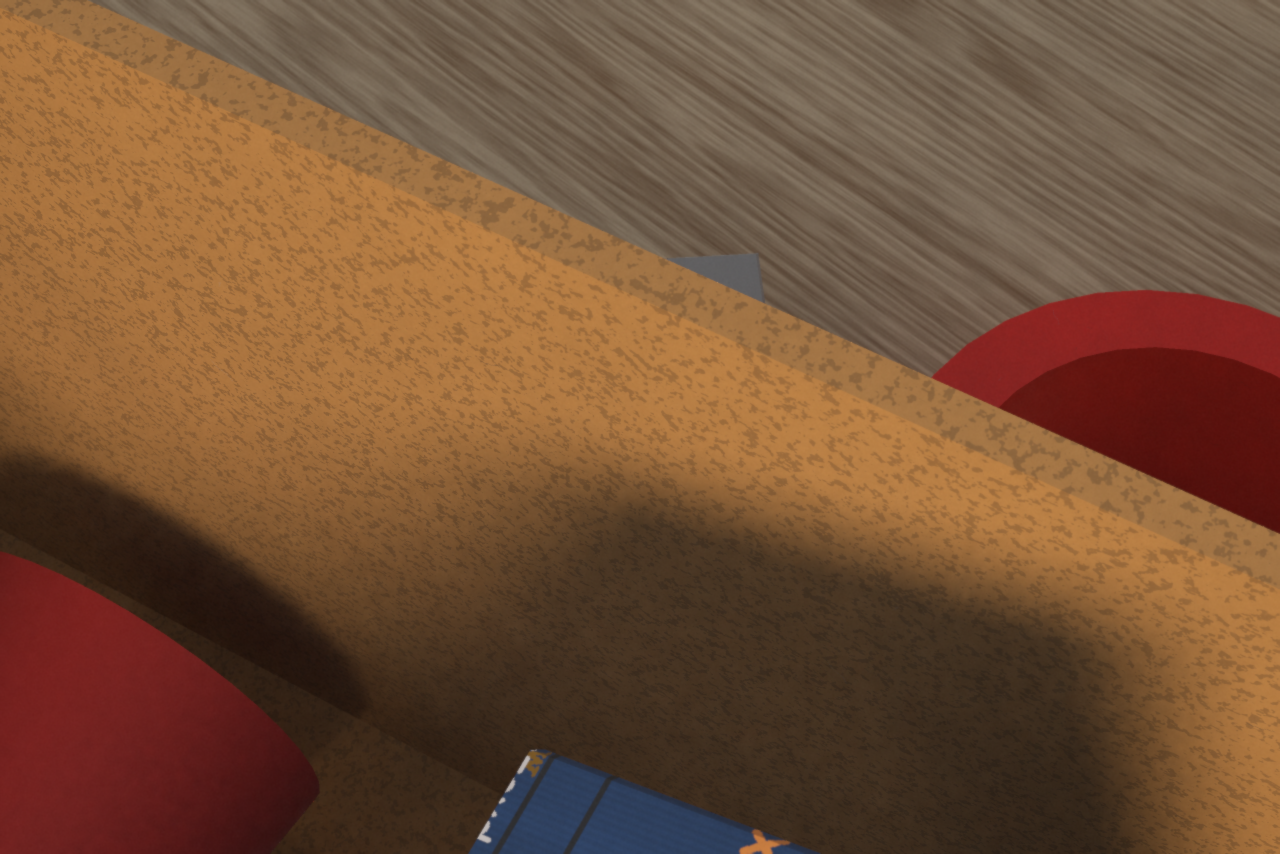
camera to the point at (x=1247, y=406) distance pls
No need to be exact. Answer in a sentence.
The point at (x=1247, y=406) is at a depth of 330 mm.
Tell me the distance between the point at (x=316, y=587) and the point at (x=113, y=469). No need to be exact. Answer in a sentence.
As the crow flies, the point at (x=316, y=587) to the point at (x=113, y=469) is 36 mm.
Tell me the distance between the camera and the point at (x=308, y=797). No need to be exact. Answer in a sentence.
The photo places the point at (x=308, y=797) at a depth of 294 mm.
